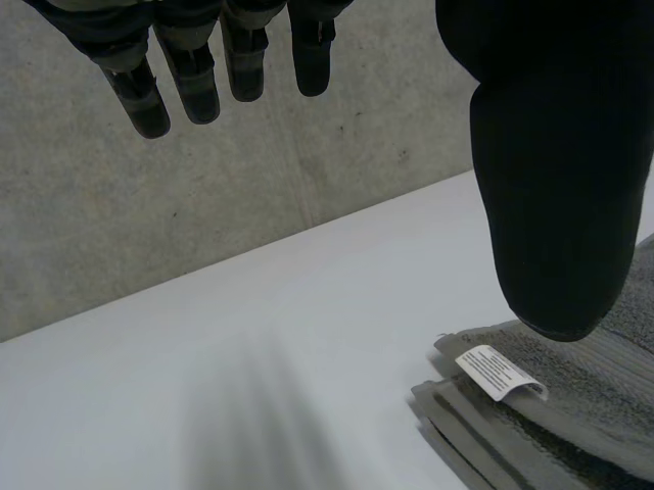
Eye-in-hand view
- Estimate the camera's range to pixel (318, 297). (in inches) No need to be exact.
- Roughly 20 in.
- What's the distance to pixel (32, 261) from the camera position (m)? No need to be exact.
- Roughly 0.58 m.
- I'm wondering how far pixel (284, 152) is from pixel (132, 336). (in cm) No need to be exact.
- Roughly 36 cm.
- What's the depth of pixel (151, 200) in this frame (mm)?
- Roughly 617 mm.
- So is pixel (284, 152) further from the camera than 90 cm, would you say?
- No.
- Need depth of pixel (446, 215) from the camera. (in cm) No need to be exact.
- Roughly 64 cm.
